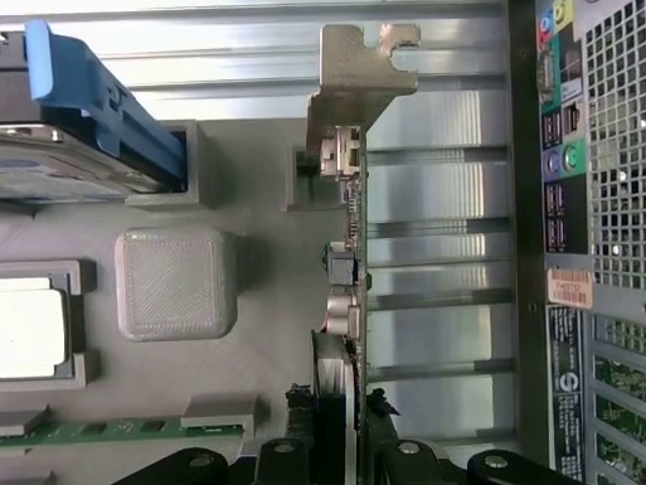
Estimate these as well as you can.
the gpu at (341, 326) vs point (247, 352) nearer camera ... the gpu at (341, 326)
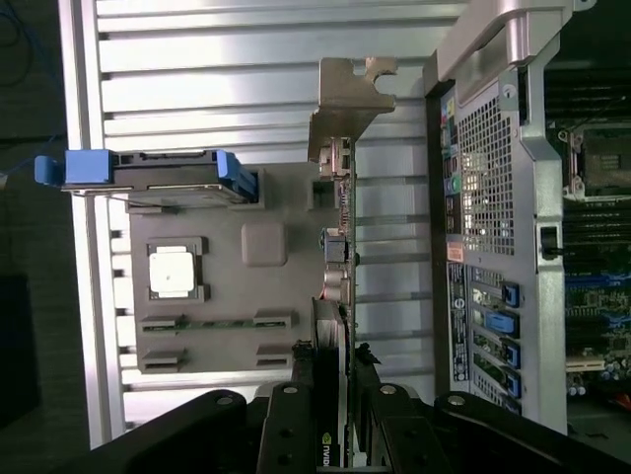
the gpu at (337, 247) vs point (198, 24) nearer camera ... the gpu at (337, 247)
